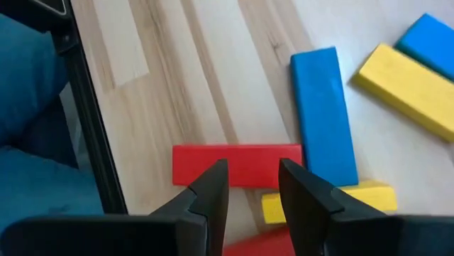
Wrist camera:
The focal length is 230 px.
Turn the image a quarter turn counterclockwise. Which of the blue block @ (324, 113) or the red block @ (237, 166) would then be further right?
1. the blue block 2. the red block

2. the red block

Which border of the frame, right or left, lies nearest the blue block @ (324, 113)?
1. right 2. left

1. right

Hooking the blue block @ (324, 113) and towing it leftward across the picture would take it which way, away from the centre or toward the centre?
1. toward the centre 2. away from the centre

1. toward the centre

